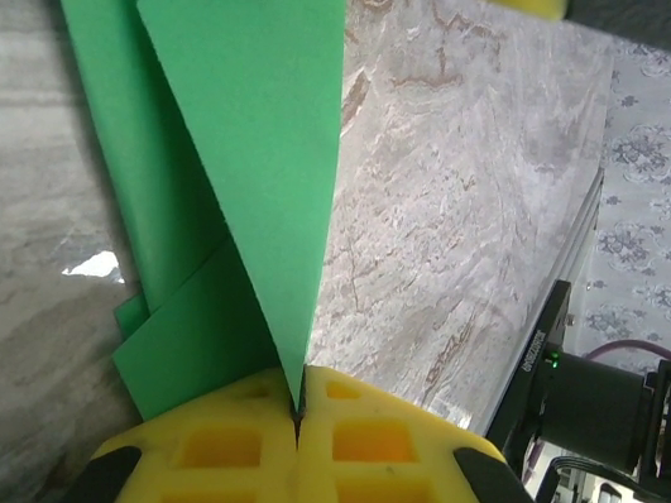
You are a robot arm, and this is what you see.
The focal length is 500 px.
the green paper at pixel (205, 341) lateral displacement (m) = left 0.014
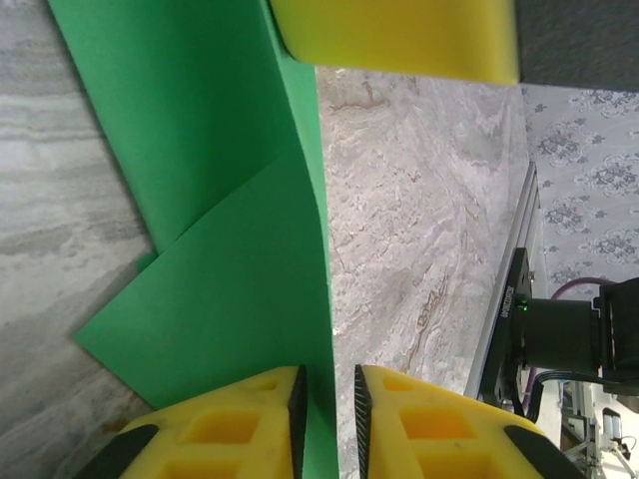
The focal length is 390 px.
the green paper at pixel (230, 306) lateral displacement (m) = left 0.022
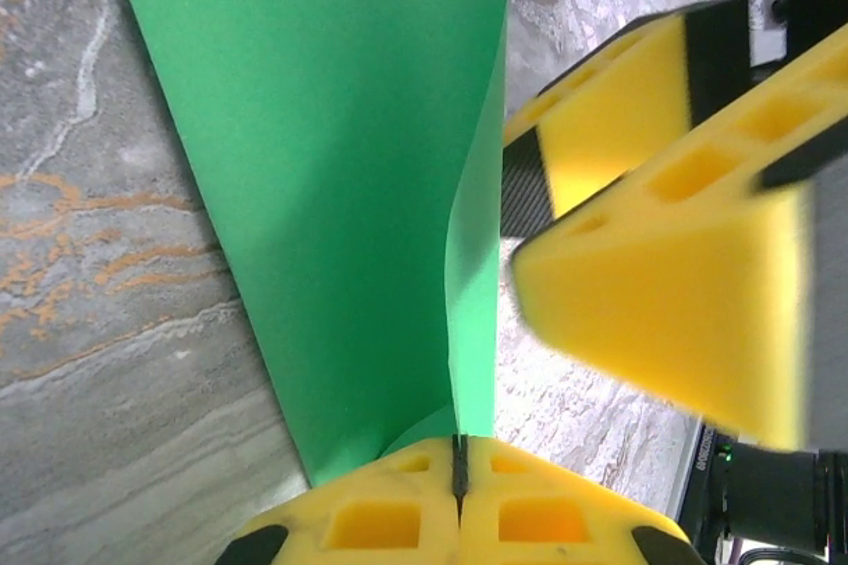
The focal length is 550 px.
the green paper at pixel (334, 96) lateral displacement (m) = left 0.023
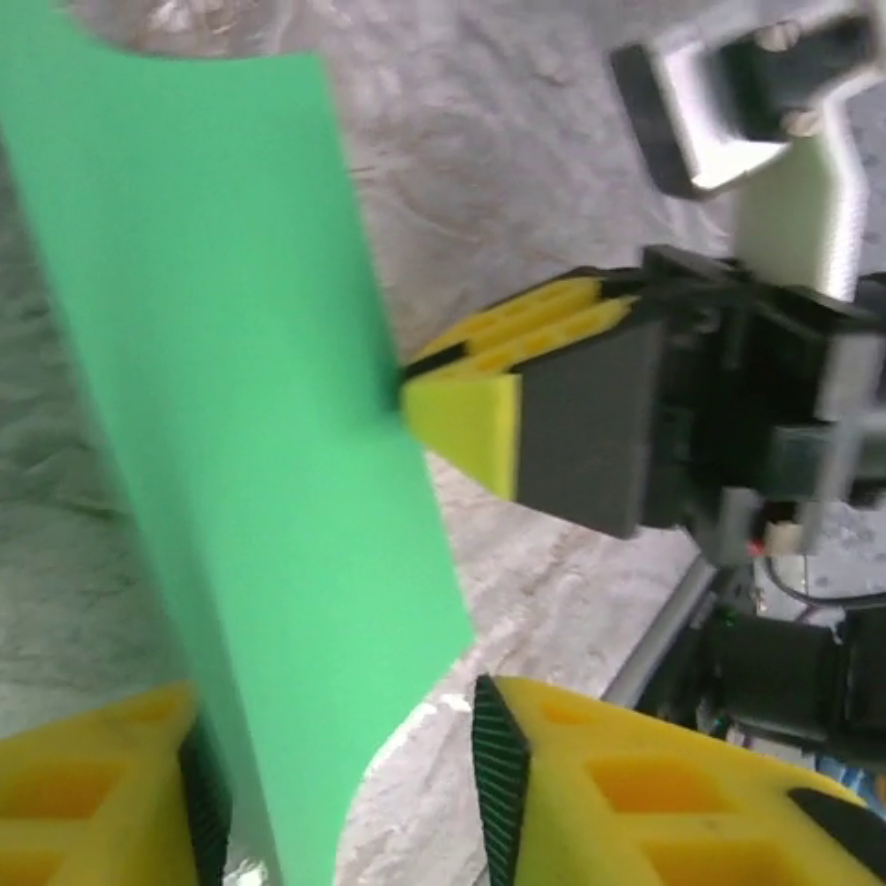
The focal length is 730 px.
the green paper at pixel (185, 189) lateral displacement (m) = left 0.038
